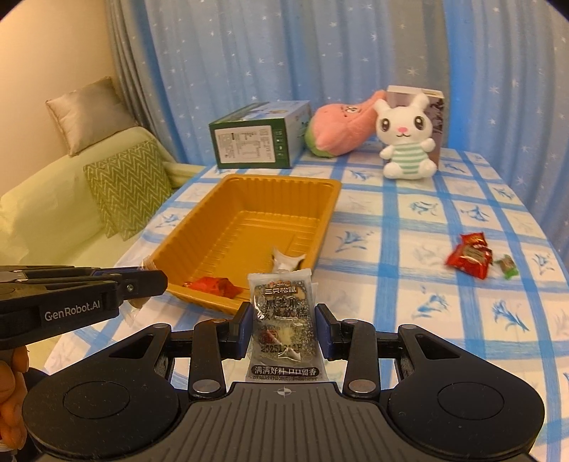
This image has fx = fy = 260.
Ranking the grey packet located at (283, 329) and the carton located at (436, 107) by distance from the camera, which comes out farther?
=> The carton
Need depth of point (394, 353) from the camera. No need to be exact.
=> 83 mm
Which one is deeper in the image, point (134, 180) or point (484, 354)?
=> Point (134, 180)
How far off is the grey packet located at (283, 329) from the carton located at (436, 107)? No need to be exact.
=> 581 mm
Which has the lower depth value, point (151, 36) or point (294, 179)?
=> Point (294, 179)
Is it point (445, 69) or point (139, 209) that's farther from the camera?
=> Point (139, 209)
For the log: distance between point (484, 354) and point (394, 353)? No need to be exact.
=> 248 mm
